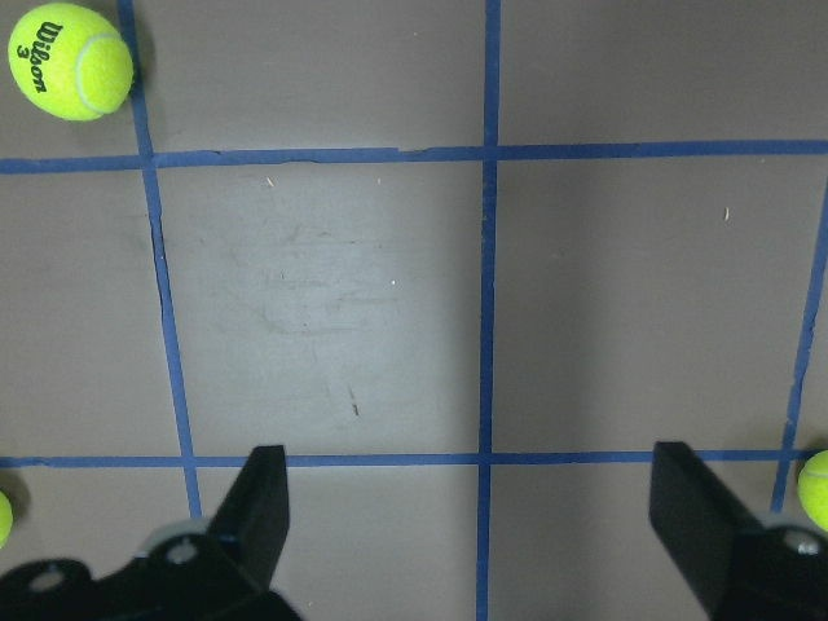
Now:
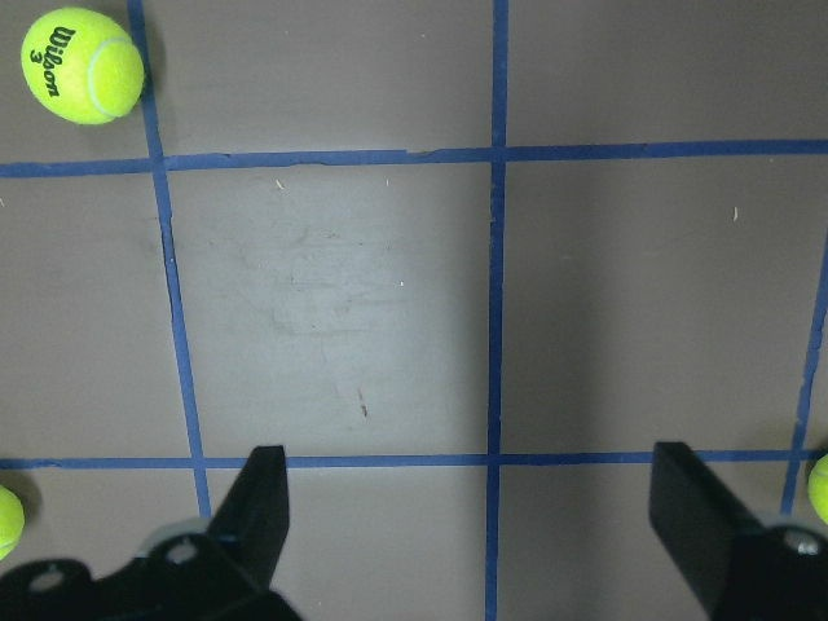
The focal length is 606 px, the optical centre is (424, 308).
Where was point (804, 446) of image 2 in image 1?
[793, 446]
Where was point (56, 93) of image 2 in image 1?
[43, 89]
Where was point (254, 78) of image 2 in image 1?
[244, 75]
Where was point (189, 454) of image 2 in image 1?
[179, 453]
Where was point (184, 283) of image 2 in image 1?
[174, 281]
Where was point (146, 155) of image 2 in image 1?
[136, 152]
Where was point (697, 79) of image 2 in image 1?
[690, 79]
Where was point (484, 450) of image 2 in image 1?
[475, 449]
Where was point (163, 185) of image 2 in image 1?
[153, 182]
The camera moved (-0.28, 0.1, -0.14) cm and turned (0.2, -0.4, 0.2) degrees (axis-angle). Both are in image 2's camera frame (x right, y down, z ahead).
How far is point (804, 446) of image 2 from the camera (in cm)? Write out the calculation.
Match in image 1: (793, 446)
Lens distortion: small
Without the rotation = (793, 446) rotated by (-0.2, 0.4, -0.2) degrees = (800, 448)
Parallax in x = 800 − 804 = -4 px, too small to triangulate
Estimated depth ≈ 48.2 cm
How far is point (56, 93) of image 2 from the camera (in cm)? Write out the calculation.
Match in image 1: (43, 89)
Lens distortion: small
Without the rotation = (43, 89) rotated by (-0.2, 0.4, -0.2) degrees = (49, 94)
Parallax in x = 49 − 56 = -7 px, too small to triangulate
Estimated depth ≈ 35.6 cm
